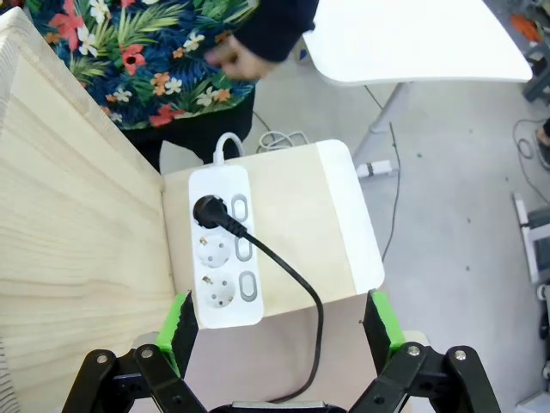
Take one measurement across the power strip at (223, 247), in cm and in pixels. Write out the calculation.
Real size ≈ 18.7 cm
Opposite edges: (214, 166), (232, 326)
Size in pixels = √((232 - 214)² + (326 - 166)²) = 161 px
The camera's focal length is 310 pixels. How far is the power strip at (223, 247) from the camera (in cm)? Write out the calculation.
Depth = focal length · real size / size in pixels = 310 · 18.7 / 161 = 36.0 cm
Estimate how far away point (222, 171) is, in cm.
34.6
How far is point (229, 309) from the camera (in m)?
0.346
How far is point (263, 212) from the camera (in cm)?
36.9
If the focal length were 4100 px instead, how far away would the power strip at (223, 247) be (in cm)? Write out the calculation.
Depth = focal length · real size / size in pixels = 4100 · 18.7 / 161 = 476.2 cm
